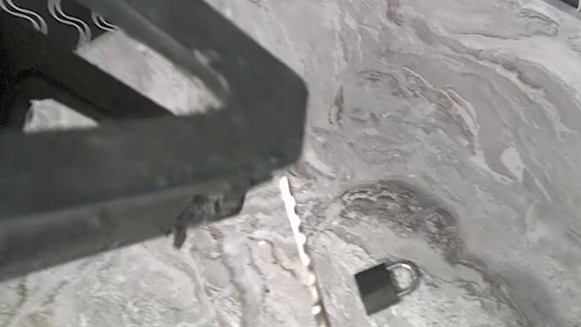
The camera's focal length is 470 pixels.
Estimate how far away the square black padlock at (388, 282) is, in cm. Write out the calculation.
Physical span ~ 5.3 cm
Edges: (360, 294), (419, 271)
Span in the image = sqrt((419 - 360)**2 + (294 - 271)**2) = 63 px
Depth = focal length * physical span / span in the image = 470 * 5.3 / 63 = 39.5 cm
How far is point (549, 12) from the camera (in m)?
0.58
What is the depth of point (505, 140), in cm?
47.4
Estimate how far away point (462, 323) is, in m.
0.37
